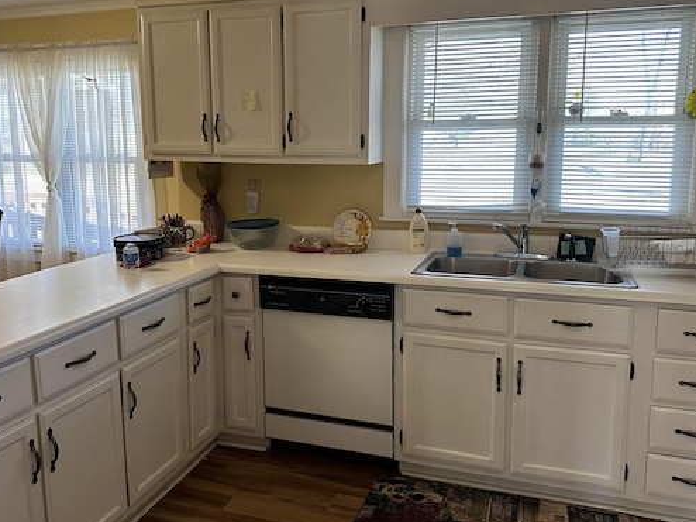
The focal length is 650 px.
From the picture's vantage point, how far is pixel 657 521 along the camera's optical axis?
2.59 metres

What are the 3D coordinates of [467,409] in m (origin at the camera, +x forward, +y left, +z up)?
(2.71, -0.49, -0.61)

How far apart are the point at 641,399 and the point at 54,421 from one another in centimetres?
209

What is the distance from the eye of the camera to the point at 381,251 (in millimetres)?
3215

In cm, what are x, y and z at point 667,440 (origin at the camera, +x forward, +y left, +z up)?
(250, -120, -67)

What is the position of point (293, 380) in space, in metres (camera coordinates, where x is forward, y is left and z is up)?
(2.96, 0.25, -0.54)

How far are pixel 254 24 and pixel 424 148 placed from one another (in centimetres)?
103

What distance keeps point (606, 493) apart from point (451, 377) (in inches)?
28.8

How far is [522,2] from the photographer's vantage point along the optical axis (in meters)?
2.74

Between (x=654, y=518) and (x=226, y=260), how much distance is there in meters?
2.07

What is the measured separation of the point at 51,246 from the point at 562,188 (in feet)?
11.7

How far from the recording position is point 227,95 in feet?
10.3

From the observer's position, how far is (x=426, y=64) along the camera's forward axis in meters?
3.12

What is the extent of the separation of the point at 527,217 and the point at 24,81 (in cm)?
363

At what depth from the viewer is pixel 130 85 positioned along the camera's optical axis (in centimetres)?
426

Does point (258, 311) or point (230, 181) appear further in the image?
point (230, 181)

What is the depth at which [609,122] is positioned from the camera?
293cm

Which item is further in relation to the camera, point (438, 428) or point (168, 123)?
point (168, 123)

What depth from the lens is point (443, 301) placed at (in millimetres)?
2665

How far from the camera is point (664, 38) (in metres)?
2.80
